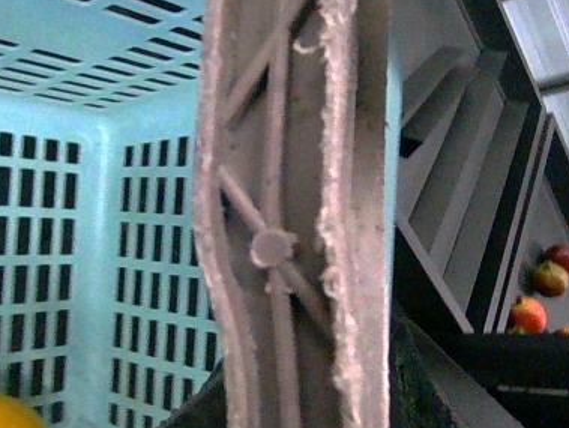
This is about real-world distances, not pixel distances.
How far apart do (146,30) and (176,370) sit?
0.177 metres

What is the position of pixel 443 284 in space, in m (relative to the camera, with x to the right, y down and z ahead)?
(0.245, 0.109, 0.928)

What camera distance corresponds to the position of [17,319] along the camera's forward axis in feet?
1.141

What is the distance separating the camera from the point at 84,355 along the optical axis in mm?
369

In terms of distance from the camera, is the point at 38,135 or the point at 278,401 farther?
the point at 38,135

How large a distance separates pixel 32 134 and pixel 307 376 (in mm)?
318

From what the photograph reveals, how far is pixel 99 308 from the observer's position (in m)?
0.367

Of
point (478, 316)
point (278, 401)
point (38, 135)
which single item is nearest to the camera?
point (278, 401)

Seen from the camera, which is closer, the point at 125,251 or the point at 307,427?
the point at 307,427

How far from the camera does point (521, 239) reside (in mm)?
1028

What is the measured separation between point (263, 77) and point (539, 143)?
1.140 metres

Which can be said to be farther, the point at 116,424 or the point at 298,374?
the point at 116,424

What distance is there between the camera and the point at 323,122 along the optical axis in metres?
0.078

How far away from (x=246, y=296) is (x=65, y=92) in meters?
0.266

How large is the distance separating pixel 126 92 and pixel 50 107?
6.4cm

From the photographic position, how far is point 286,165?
80 millimetres

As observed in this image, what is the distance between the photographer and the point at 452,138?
1.025 metres

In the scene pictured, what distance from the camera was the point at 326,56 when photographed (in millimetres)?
78

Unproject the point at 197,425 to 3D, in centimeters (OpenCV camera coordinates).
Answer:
(-1.2, 2.9, 8.3)

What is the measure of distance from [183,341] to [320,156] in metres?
0.259

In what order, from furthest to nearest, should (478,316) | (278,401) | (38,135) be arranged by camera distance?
(478,316) → (38,135) → (278,401)

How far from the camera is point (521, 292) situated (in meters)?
1.116

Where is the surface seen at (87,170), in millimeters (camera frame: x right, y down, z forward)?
(-122, -27, 370)
